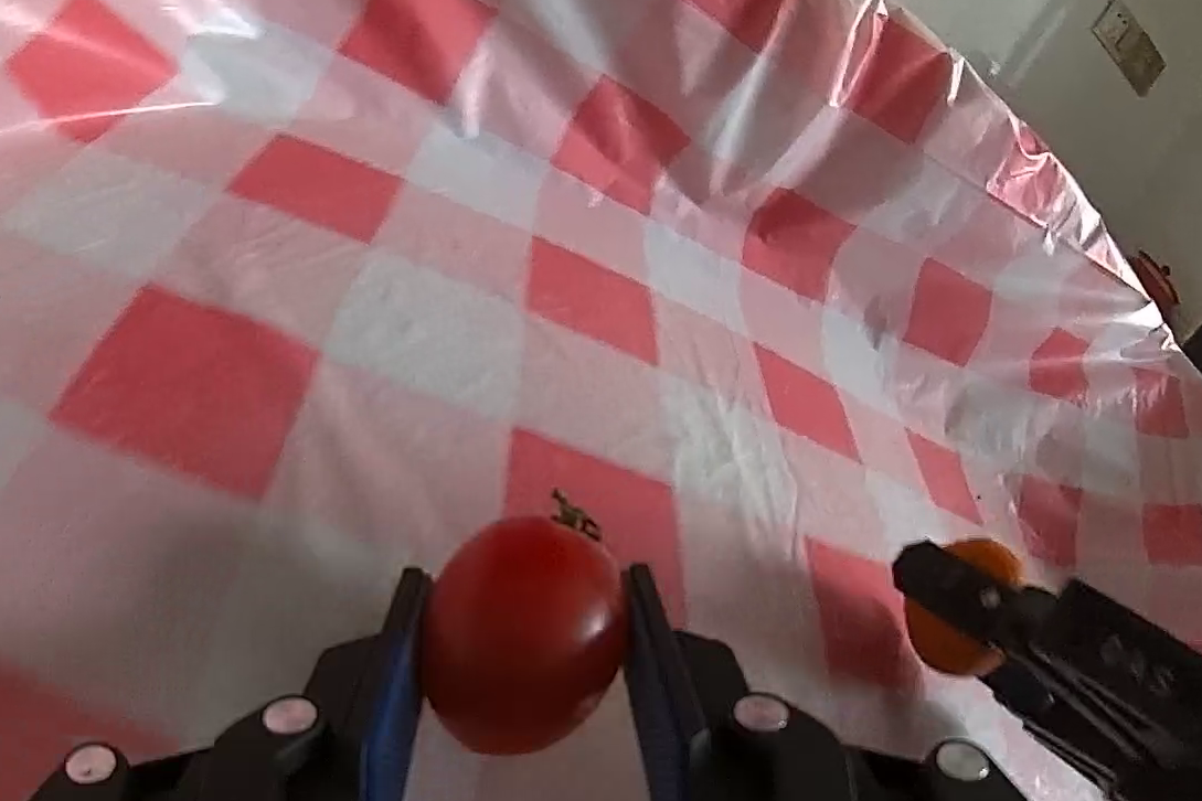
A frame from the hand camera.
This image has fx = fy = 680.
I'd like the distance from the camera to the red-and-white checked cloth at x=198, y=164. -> From the lens, the red-and-white checked cloth at x=198, y=164 is about 209 millimeters away.
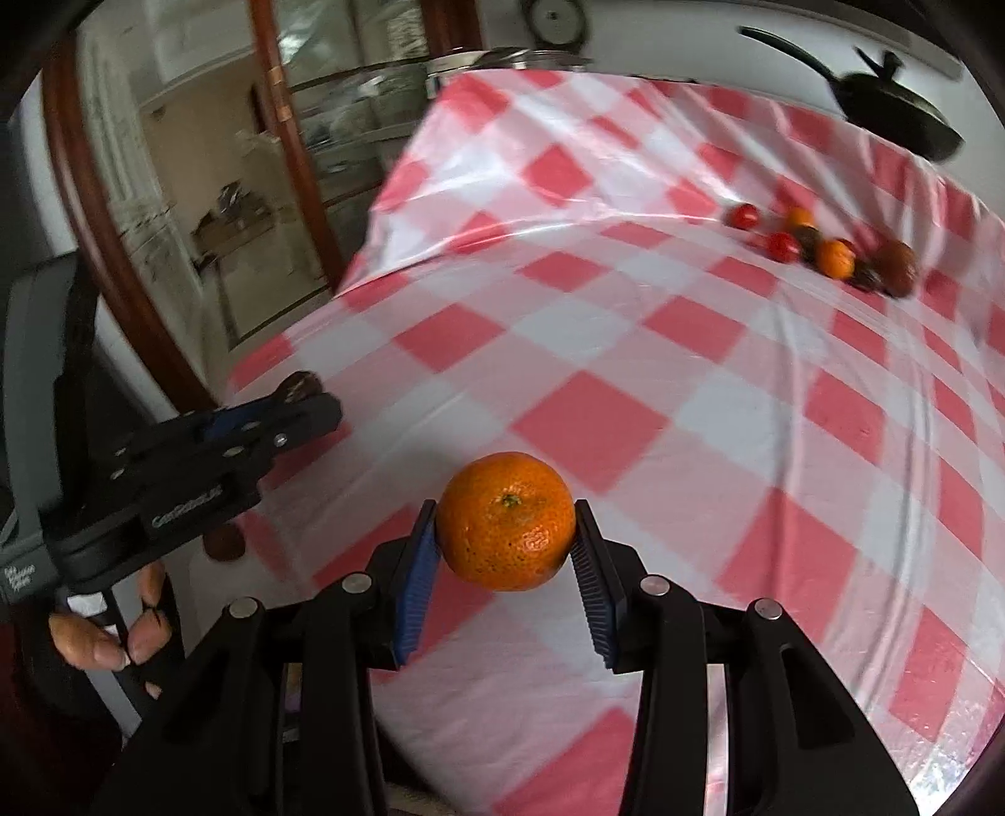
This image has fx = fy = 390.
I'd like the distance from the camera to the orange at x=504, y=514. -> From the lens, the orange at x=504, y=514 is about 98 millimeters away.
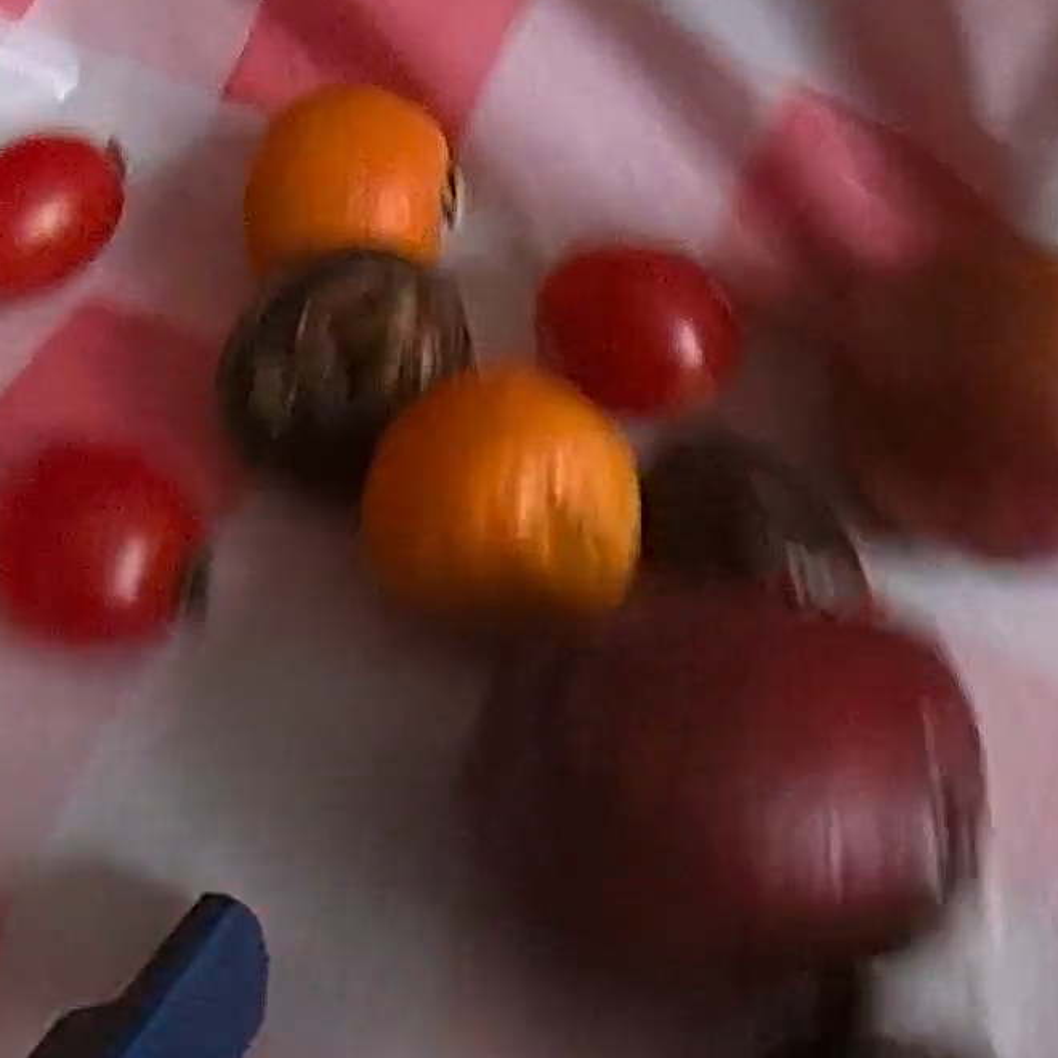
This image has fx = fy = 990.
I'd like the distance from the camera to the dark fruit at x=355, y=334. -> From the lens, the dark fruit at x=355, y=334 is about 140 millimeters away.
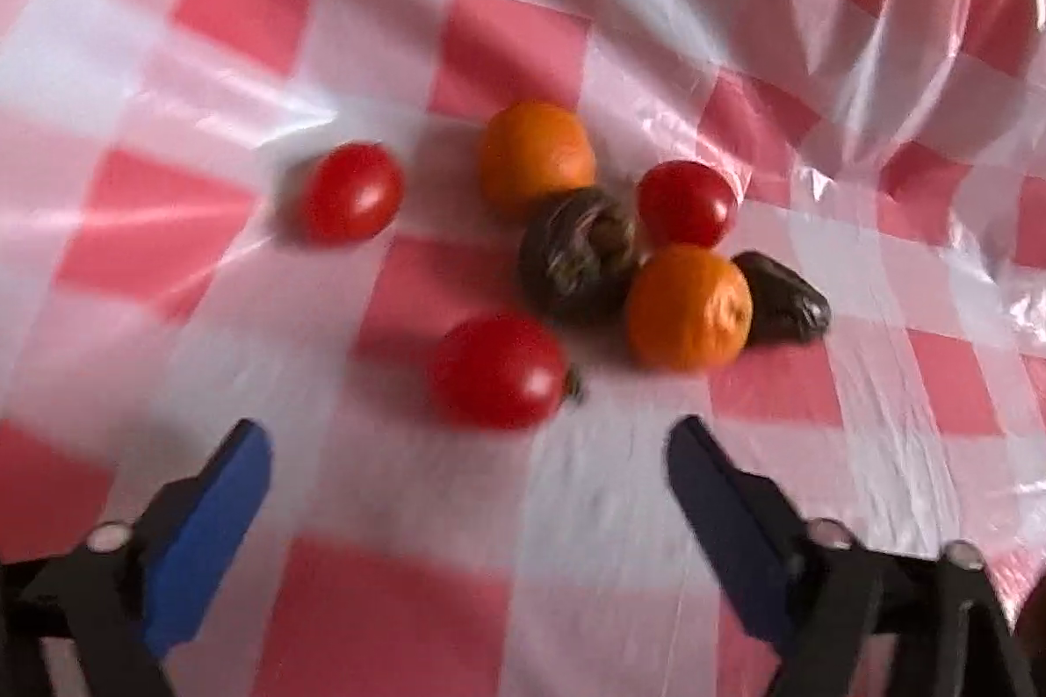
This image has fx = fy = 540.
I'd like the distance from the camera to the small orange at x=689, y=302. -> From the lens, the small orange at x=689, y=302 is about 141 millimeters away.
